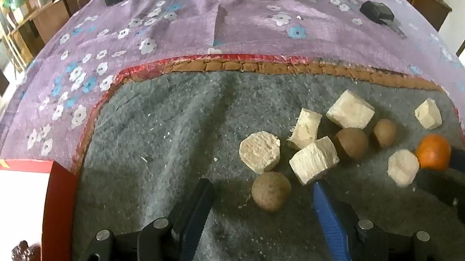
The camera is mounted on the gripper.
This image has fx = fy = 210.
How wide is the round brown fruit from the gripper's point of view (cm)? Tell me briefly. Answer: The span of the round brown fruit from edge to edge is 2.0 centimeters.
